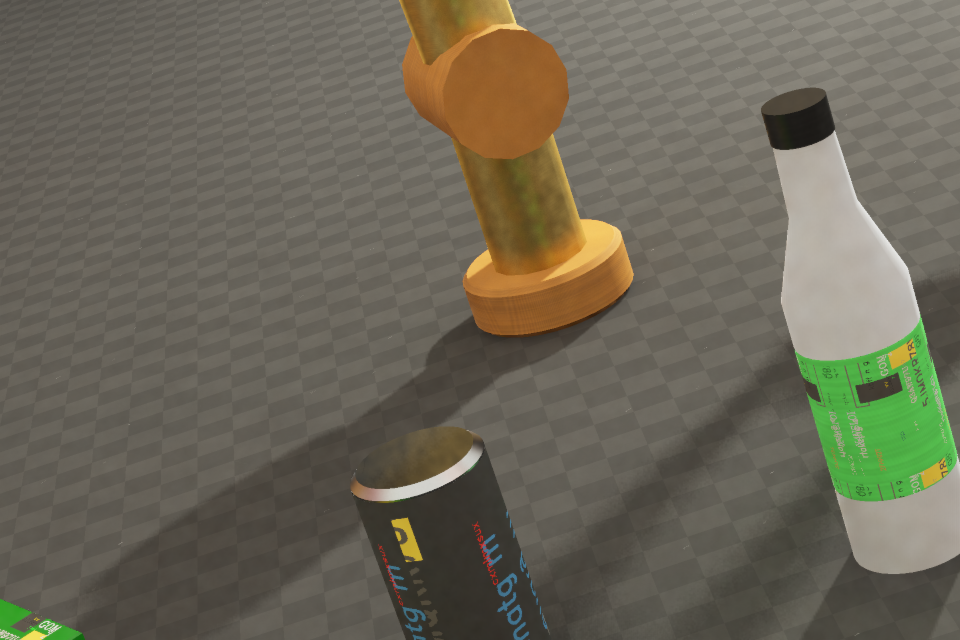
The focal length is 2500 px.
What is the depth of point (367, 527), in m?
1.164
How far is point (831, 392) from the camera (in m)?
1.149
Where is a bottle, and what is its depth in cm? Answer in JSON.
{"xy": [862, 353], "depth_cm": 113.4}
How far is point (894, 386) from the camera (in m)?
1.142
